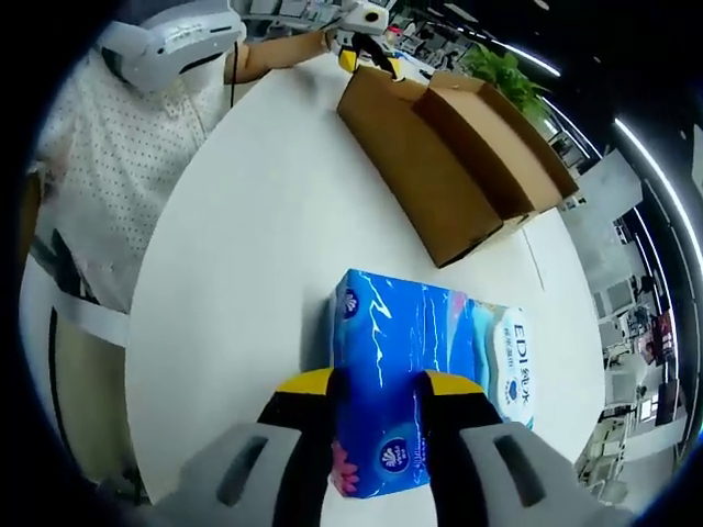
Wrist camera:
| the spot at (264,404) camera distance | 12cm. |
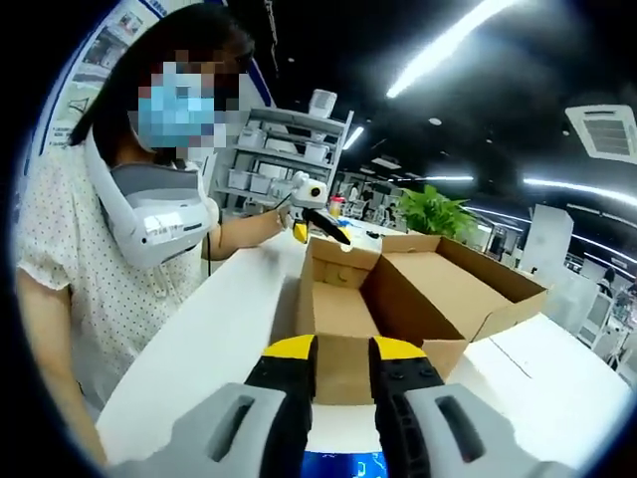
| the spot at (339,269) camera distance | 42cm. |
